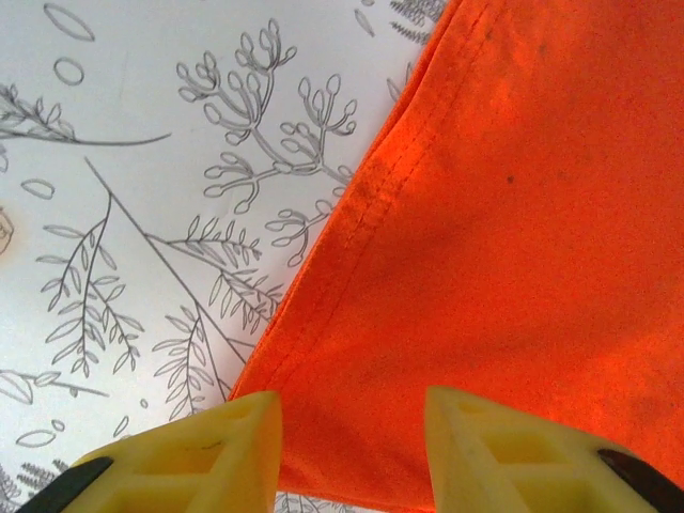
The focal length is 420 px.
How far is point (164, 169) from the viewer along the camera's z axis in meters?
0.116

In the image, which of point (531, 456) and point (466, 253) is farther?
point (466, 253)

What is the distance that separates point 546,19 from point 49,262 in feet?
0.596

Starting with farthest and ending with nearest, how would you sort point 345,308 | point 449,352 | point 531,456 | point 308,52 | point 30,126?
point 449,352, point 345,308, point 308,52, point 30,126, point 531,456

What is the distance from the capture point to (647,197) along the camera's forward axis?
0.625 ft

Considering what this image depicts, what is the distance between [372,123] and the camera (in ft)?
0.444

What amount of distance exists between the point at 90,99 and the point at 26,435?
9.4 cm

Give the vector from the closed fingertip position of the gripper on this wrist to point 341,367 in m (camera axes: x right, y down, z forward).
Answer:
(-0.003, 0.004, 0.053)

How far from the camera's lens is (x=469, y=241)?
15.8 centimetres

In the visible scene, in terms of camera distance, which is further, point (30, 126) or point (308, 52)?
point (308, 52)

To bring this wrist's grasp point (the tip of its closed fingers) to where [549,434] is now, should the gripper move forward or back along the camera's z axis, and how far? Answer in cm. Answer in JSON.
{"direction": "back", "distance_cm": 2.5}

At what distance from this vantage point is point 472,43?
5.57 inches

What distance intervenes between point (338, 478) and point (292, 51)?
0.475 feet

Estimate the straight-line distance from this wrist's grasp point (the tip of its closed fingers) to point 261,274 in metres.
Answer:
0.056

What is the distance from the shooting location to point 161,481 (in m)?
0.059

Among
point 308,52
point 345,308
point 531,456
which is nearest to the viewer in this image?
point 531,456

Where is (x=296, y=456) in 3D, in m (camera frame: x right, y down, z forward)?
(-0.017, 0.069, 0.143)

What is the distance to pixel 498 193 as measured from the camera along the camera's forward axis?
15.9 centimetres

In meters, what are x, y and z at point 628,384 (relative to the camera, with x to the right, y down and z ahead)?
(0.144, 0.065, 0.209)

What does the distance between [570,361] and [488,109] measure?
0.399 ft

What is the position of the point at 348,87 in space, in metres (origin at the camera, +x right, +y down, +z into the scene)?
(0.001, -0.053, 0.130)

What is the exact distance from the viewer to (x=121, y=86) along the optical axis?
108 millimetres

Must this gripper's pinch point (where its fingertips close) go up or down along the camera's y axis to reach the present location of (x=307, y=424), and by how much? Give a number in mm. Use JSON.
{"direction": "down", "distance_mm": 24}

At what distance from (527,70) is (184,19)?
11.8 centimetres

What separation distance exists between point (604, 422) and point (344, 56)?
0.695 feet

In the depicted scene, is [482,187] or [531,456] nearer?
[531,456]

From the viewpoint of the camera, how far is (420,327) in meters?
0.157
